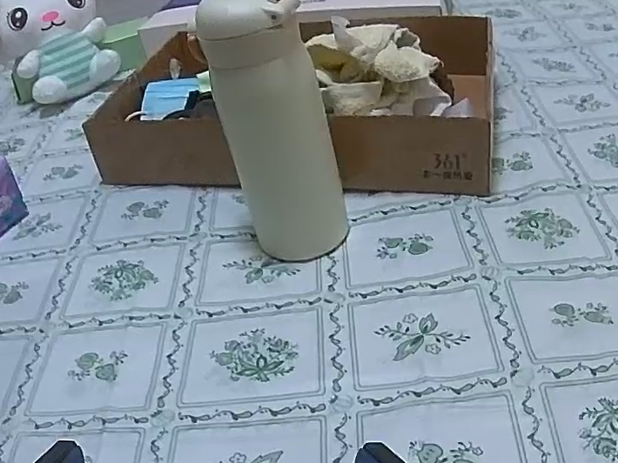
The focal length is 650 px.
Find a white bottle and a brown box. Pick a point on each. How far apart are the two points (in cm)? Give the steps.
White bottle: pixel (266, 96), depth ~ 37.9 cm
Brown box: pixel (383, 154), depth ~ 46.0 cm
Difference in the image plane ~ 9.3 cm
Depth difference = 46.0 - 37.9 = 8.1 cm
Distance = sqrt(difference in the image plane**2 + depth difference**2) = sqrt(9.3**2 + 8.1**2) = 12.3 cm
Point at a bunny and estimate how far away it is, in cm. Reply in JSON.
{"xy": [49, 24], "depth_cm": 71.4}
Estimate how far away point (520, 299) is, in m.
0.37
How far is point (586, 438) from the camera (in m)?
0.29
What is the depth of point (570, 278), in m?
0.37
